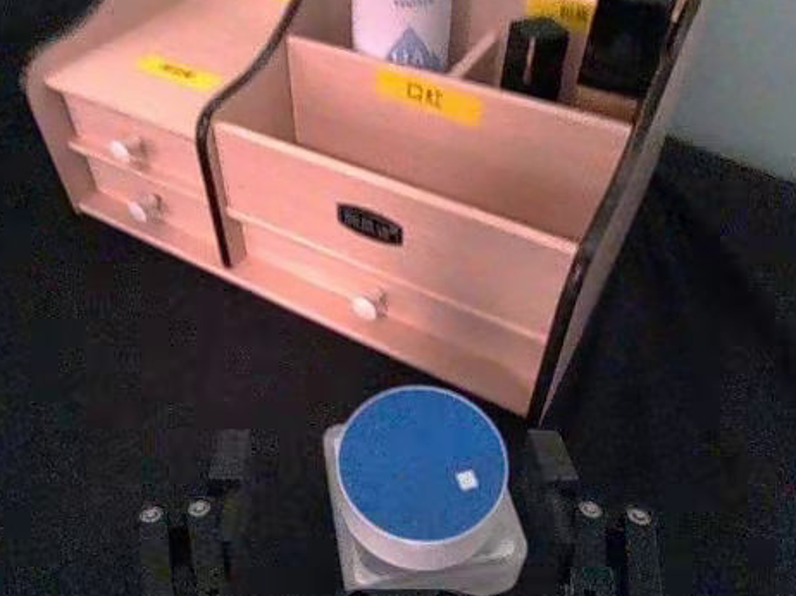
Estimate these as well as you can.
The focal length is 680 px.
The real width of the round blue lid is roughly 5.2 cm.
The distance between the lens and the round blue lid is 21.2 cm.
